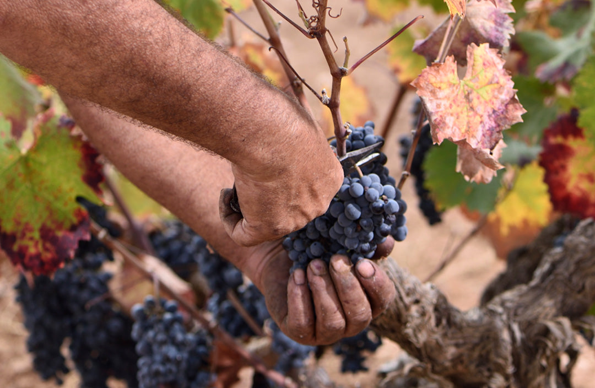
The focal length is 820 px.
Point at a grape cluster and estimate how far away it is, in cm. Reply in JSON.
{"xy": [354, 213], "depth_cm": 63.8}
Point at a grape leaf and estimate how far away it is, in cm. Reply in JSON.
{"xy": [470, 106], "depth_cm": 64.6}
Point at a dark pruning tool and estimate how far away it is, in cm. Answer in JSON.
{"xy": [346, 164], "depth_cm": 66.1}
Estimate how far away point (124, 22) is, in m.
0.529
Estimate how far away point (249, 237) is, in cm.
63.0
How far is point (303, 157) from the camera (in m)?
0.593
